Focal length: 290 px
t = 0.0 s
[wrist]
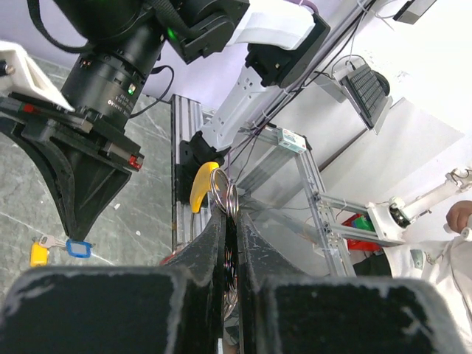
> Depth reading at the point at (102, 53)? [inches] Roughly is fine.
approximately 9 in
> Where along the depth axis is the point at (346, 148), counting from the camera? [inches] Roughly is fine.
approximately 60 in
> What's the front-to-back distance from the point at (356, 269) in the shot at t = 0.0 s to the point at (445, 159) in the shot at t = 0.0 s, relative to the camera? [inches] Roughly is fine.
approximately 33 in
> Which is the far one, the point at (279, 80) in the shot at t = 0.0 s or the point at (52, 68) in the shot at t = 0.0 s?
the point at (52, 68) in the shot at t = 0.0 s
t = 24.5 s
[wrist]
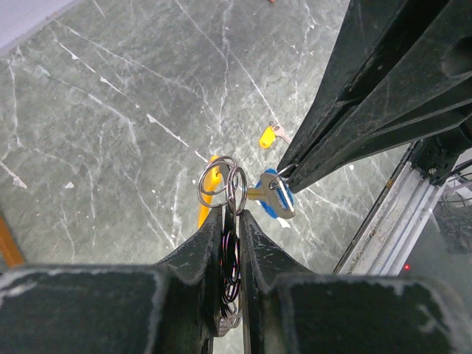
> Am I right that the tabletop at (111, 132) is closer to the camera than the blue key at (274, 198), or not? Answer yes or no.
no
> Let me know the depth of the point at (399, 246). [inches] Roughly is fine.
approximately 21 in
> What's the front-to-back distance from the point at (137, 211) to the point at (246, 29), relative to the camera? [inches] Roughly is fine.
approximately 6 in
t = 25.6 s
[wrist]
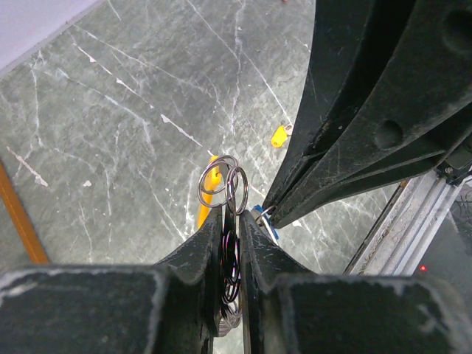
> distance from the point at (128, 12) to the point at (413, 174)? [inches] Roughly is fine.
approximately 26 in
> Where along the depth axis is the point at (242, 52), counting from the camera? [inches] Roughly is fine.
approximately 24 in
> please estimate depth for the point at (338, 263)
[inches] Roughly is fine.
approximately 19 in
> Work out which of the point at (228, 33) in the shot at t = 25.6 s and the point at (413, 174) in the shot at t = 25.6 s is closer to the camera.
the point at (413, 174) in the shot at t = 25.6 s
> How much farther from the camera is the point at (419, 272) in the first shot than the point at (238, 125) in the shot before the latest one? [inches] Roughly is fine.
15 in
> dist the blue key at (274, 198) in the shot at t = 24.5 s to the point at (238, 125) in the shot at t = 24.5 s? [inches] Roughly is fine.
approximately 17 in
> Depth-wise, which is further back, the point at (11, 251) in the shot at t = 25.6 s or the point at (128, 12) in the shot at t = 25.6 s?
the point at (128, 12) in the shot at t = 25.6 s
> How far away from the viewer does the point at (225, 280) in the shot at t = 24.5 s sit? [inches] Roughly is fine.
approximately 4 in
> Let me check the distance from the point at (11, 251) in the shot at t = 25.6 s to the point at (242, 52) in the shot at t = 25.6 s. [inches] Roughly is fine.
approximately 22 in
